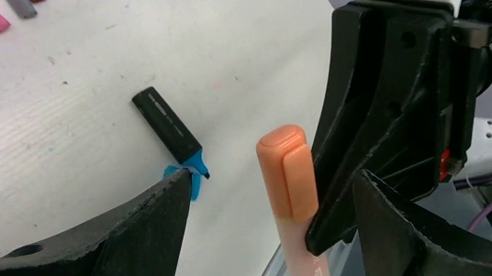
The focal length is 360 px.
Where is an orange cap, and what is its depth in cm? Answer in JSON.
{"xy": [285, 156], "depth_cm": 14.5}
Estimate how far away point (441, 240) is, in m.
0.077
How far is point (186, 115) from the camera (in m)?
0.352
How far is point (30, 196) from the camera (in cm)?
24.2
